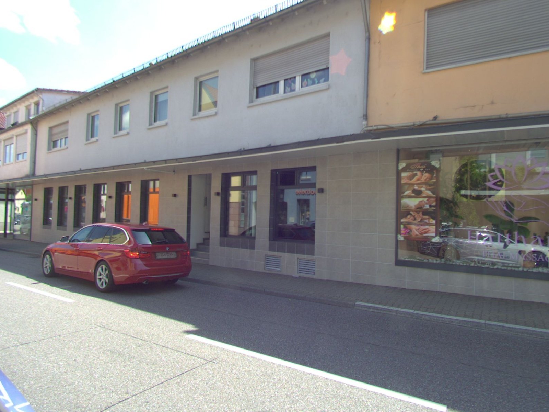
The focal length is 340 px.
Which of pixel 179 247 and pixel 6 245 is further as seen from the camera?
pixel 6 245

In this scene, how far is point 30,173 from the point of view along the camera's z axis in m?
19.2

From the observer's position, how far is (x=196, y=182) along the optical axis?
1161 cm

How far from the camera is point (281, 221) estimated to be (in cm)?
982

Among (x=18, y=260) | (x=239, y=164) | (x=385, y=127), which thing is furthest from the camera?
(x=18, y=260)

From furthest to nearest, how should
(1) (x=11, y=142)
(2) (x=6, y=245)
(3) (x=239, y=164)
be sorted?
(1) (x=11, y=142) > (2) (x=6, y=245) > (3) (x=239, y=164)

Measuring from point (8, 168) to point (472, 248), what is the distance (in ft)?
84.0

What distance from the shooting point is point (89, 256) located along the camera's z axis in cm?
723

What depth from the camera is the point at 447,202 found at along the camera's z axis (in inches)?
286

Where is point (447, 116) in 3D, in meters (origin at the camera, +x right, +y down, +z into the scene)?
(3.45, -1.74, 6.94)

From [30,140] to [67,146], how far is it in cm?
384

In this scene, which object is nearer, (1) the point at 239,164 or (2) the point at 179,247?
(2) the point at 179,247

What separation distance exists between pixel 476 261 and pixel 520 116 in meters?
2.77

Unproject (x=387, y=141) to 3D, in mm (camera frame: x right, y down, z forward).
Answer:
(2441, -1356, 7477)

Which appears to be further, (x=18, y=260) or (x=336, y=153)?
(x=18, y=260)

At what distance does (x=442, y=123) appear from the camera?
6.98 m

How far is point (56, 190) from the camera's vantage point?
17.5 meters

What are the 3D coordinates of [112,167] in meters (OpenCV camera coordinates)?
(-5.65, -1.31, 11.77)

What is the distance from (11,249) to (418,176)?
1781 centimetres

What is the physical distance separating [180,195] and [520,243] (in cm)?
930

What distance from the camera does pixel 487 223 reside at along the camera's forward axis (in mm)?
8198

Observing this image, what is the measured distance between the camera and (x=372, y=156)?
7687 millimetres

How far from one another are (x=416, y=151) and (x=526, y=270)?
2995 mm
